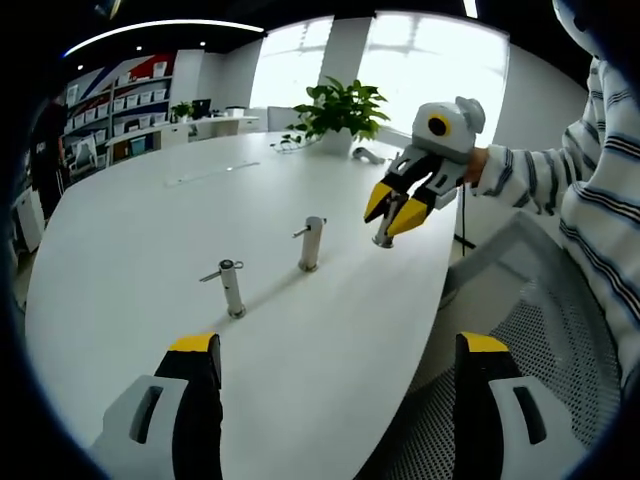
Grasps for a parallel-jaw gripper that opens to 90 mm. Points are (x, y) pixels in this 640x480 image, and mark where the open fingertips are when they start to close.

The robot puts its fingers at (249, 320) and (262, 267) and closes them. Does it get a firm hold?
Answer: No

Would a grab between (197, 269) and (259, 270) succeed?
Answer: No

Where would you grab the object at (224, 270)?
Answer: [[195, 300], [260, 284]]

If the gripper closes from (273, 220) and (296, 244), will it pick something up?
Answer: No

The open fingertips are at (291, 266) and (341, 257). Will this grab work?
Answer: No

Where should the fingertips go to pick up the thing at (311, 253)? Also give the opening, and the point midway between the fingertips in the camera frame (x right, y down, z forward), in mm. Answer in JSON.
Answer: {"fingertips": [[296, 229], [328, 258]], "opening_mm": 63, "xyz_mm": [-27, -2, 243]}

